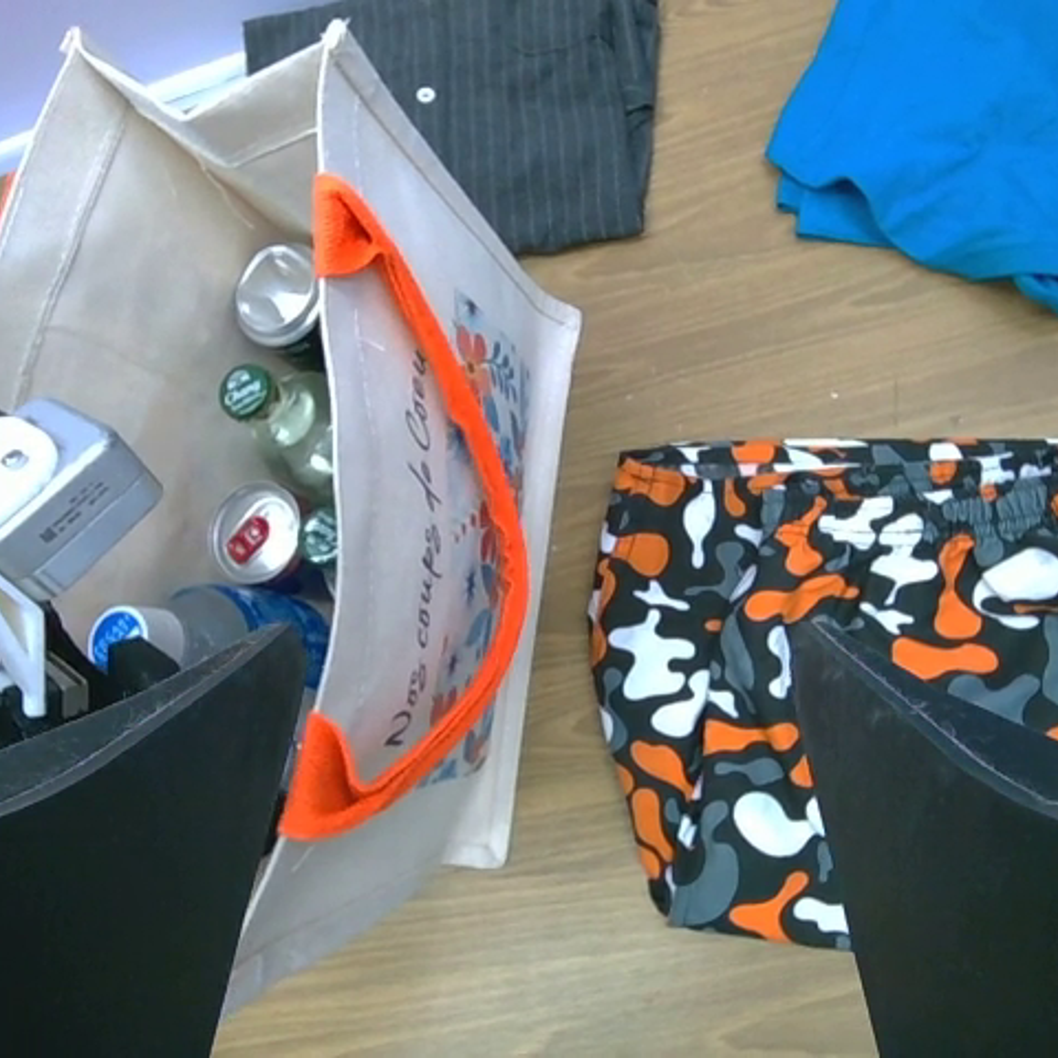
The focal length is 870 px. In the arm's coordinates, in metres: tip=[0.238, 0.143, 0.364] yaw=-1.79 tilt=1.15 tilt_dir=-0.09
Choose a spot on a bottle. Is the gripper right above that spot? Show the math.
Bottle: at (289, 413)
Spot straight below the gripper: (735, 723)
Error right in the image: about -0.193 m
Error up in the image: about 0.145 m
Image right, in the arm's axes = (cos(yaw), sin(yaw)) = (cos(-1.79), sin(-1.79)) = (-0.217, -0.976)
Image up, in the arm's axes = (-sin(yaw), cos(yaw)) = (0.976, -0.217)
Move = error right * image right + error up * image up = -0.193 * (-0.217, -0.976) + 0.145 * (0.976, -0.217) = (0.183, 0.157) m
Goal = tip + move = (0.238, 0.143) + (0.183, 0.157) = (0.421, 0.300) m
Distance to move = sqrt(0.183^2 + 0.157^2) = 0.241 m
Lined up (within 0.02 m)? 0.241 >= 0.02, so no
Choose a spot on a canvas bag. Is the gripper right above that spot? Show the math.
Canvas bag: at (142, 203)
Spot straight below the gripper: (735, 723)
Error right in the image: about -0.228 m
Error up in the image: about 0.221 m
Image right, in the arm's axes = (cos(yaw), sin(yaw)) = (cos(-1.79), sin(-1.79)) = (-0.217, -0.976)
Image up, in the arm's axes = (-sin(yaw), cos(yaw)) = (0.976, -0.217)
Move = error right * image right + error up * image up = -0.228 * (-0.217, -0.976) + 0.221 * (0.976, -0.217) = (0.265, 0.175) m
Goal = tip + move = (0.238, 0.143) + (0.265, 0.175) = (0.503, 0.318) m
Distance to move = sqrt(0.265^2 + 0.175^2) = 0.318 m
Lined up (within 0.02 m)? 0.318 >= 0.02, so no
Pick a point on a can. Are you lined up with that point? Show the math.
Can: at (274, 296)
Spot straight below the gripper: (735, 723)
Error right in the image: about -0.203 m
Error up in the image: about 0.206 m
Image right, in the arm's axes = (cos(yaw), sin(yaw)) = (cos(-1.79), sin(-1.79)) = (-0.217, -0.976)
Image up, in the arm's axes = (-sin(yaw), cos(yaw)) = (0.976, -0.217)
Move = error right * image right + error up * image up = -0.203 * (-0.217, -0.976) + 0.206 * (0.976, -0.217) = (0.245, 0.153) m
Goal = tip + move = (0.238, 0.143) + (0.245, 0.153) = (0.483, 0.296) m
Distance to move = sqrt(0.245^2 + 0.153^2) = 0.289 m
Lined up (within 0.02 m)? 0.289 >= 0.02, so no
